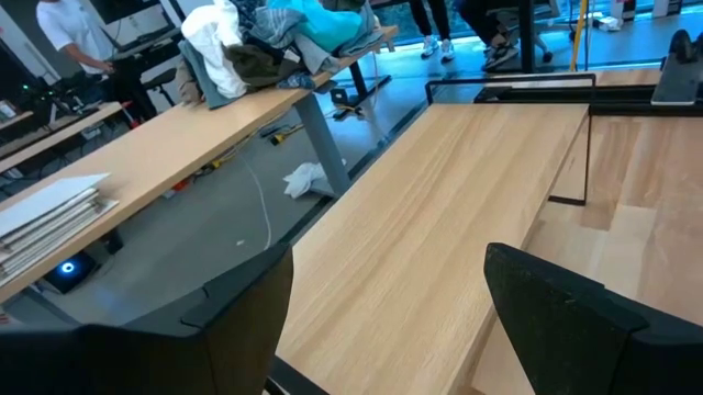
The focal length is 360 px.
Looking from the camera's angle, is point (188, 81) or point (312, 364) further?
point (188, 81)

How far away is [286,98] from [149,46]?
97.06 inches

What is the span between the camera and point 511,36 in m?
2.600

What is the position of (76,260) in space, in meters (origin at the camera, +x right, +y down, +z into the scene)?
(-1.759, 0.382, 2.218)

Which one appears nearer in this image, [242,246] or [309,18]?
[309,18]

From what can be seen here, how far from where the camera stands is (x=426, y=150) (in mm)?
426

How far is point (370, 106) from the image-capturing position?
313.4cm

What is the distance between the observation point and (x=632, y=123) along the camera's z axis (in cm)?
58.7

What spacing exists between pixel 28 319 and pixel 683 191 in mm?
1501

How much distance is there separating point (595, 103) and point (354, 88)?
2.966m

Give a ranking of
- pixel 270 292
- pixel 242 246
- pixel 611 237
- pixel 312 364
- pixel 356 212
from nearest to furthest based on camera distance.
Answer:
pixel 270 292 → pixel 312 364 → pixel 356 212 → pixel 611 237 → pixel 242 246

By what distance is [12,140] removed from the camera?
92.08 inches

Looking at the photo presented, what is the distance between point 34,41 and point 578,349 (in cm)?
492.6

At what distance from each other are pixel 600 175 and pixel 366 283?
0.432m

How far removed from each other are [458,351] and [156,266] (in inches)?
89.81

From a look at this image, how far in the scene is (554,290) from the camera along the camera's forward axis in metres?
0.076

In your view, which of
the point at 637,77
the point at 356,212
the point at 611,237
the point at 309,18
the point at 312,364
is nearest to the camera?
the point at 312,364

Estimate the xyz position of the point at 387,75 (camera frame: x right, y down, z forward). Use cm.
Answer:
(31.8, -123.0, 348.5)

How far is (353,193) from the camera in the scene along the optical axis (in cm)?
40.3

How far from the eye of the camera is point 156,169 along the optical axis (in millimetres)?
995

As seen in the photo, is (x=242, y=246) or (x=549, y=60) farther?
(x=549, y=60)

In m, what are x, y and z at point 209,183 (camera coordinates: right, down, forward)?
(-1.182, -0.134, 2.877)

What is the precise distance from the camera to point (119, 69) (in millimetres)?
2775
